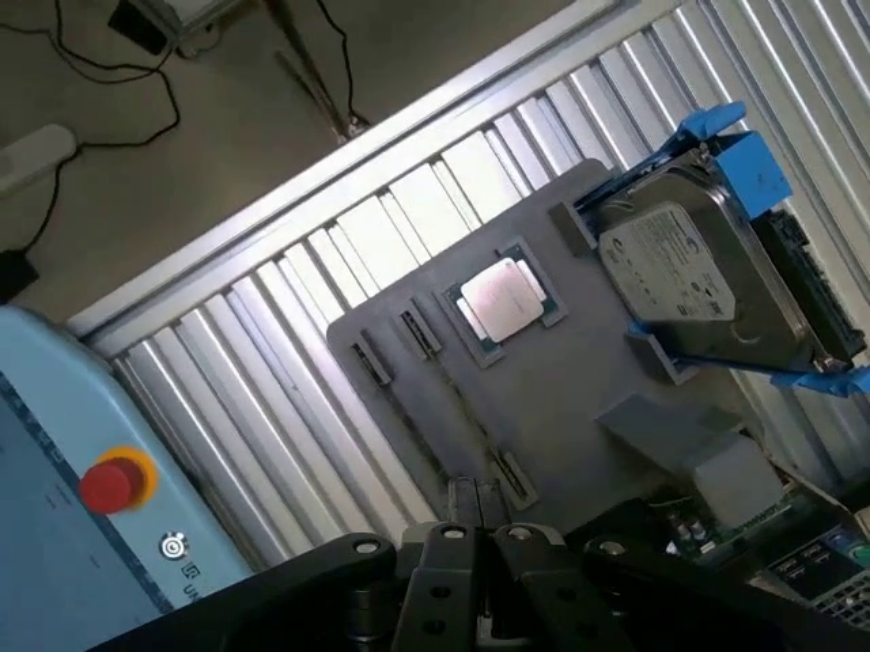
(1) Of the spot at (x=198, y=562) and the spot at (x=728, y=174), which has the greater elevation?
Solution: The spot at (x=728, y=174).
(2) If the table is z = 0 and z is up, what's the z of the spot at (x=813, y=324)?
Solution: Approx. 0.157m.
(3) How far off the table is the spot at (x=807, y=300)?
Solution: Approx. 0.158m.
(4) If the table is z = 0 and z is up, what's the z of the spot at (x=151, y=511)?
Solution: Approx. 0.044m.
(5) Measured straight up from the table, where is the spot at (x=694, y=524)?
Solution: Approx. 0.080m.
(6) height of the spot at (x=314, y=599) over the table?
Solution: Approx. 0.266m.
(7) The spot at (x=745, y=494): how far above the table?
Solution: Approx. 0.150m.
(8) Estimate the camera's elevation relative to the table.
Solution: Approx. 0.353m.
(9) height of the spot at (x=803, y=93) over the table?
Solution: Approx. 0.000m.
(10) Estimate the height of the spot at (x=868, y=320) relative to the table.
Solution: Approx. 0.000m.
